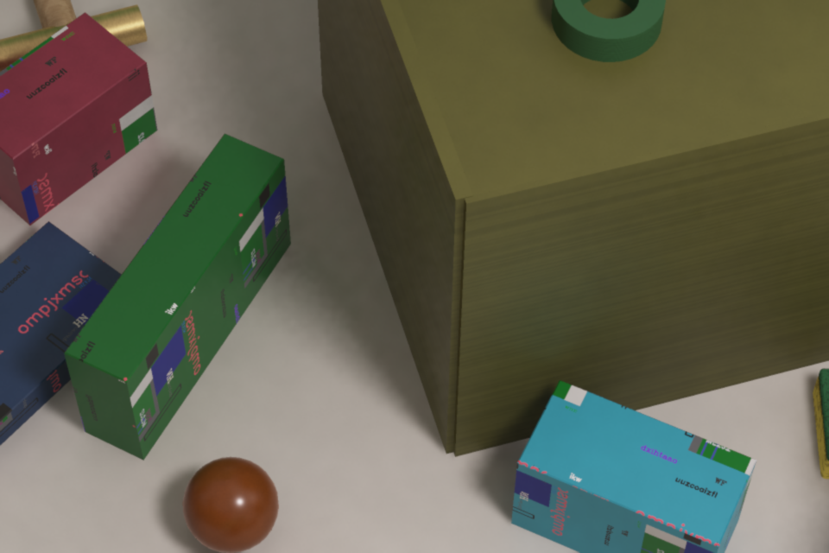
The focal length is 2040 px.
The distance between the lens and the ball at (230, 505) is 1.18 m.
The real-world distance between the point at (570, 352) and the box at (180, 296) is approximately 0.23 m.
Looking through the camera, the box at (180, 296) is about 1.21 m away.
The depth of the point at (649, 9) is 1.09 m.
Looking through the camera, the point at (115, 492) is about 1.24 m away.
Taking depth into account, the point at (437, 518) and the point at (110, 447) are 0.21 m apart.
The point at (437, 518) is at a depth of 1.23 m.
Straight-line distance, the point at (20, 156) to the ball at (230, 505): 0.28 m.
